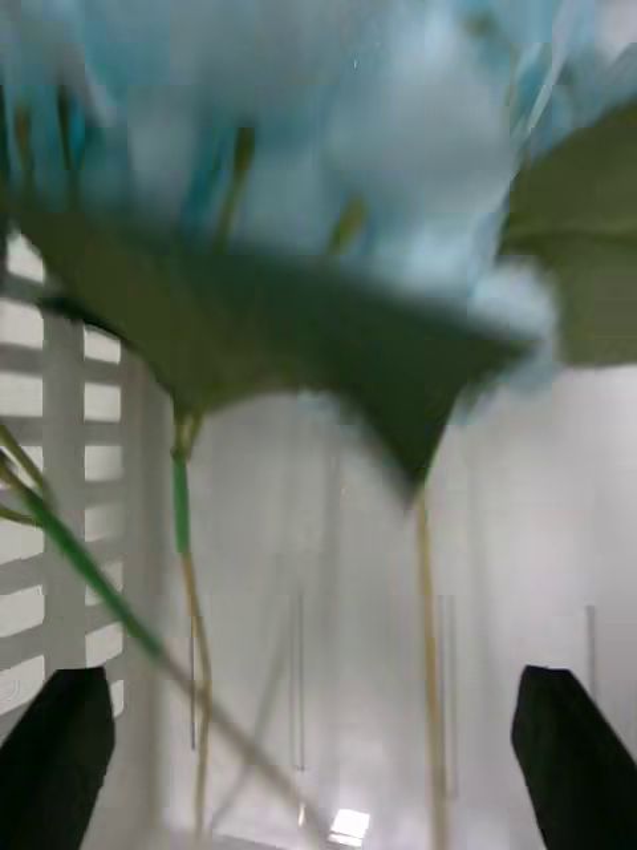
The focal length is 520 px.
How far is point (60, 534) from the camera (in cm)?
19.7
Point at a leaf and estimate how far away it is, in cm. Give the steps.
Pixel: (580, 210)
Endpoints: (568, 138), (568, 361)
Apparent span = 361 - 138 = 223 px
Physical span ~ 8.0 cm
Depth = focal length * physical span / apparent span = 520 * 8.0 / 223 = 18.7 cm
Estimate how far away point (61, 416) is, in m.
0.197
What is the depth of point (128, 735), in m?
0.223
